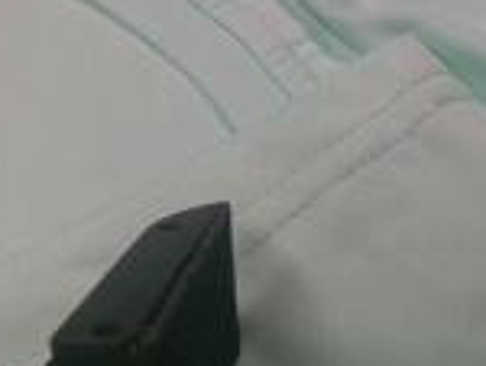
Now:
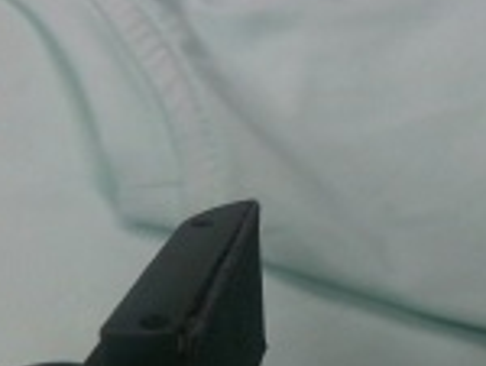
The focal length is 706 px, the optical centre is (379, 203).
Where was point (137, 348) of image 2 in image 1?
on the gripper
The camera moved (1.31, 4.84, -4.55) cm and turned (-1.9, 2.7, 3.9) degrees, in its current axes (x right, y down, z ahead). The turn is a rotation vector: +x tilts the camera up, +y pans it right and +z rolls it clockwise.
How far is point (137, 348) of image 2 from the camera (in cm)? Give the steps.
Match in image 1: it moves with the camera, so can't triangulate
Depth by eye: about 6.4 cm
